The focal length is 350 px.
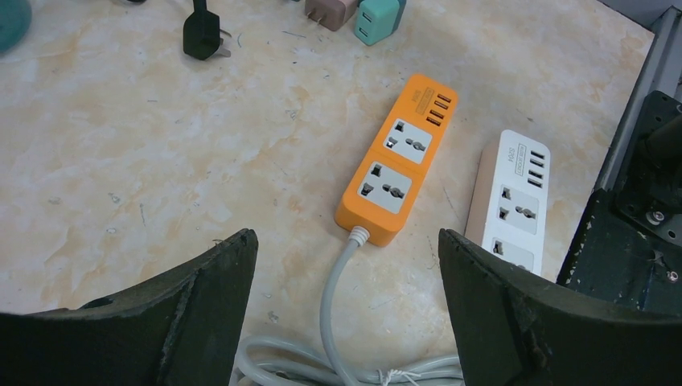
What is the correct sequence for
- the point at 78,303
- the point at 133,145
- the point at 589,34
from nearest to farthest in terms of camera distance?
the point at 78,303
the point at 133,145
the point at 589,34

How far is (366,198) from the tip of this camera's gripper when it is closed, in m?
0.104

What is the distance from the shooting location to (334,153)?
302 mm

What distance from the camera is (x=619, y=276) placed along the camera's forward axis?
29.7 centimetres

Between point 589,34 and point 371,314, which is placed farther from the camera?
point 589,34

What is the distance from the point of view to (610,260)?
30.2 cm

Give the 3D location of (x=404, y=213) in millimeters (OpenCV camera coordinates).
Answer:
(42, 15, 251)

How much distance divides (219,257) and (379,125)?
240mm

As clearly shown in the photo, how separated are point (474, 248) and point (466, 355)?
1.42 inches

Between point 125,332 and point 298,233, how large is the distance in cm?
20.5

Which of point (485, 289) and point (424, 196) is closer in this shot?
point (485, 289)

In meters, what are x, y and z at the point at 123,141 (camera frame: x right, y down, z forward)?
(-0.176, -0.041, 0.272)

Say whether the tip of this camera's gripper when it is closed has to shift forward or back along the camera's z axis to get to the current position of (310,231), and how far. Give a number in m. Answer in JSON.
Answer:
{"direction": "forward", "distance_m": 0.119}

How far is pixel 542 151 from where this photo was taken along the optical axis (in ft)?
1.002

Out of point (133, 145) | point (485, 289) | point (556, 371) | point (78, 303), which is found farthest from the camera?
point (133, 145)

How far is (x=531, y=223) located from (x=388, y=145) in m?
0.127

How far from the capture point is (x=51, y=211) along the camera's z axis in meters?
0.240

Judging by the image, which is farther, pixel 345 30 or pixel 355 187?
pixel 345 30

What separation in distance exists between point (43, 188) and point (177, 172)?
0.090m

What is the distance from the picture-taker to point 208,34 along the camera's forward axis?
292 millimetres

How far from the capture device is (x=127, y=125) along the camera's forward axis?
0.278 metres

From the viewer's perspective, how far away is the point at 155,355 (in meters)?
0.070

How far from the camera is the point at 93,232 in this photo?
0.786 ft

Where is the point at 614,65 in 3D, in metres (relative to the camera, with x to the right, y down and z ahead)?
(0.337, -0.161, 0.433)

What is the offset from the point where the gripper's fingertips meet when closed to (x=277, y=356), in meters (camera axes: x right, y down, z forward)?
(-0.045, 0.087, 0.075)

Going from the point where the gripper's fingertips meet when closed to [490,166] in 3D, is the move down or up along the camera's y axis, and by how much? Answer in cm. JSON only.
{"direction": "up", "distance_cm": 4.2}

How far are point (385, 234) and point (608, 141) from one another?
0.293 metres
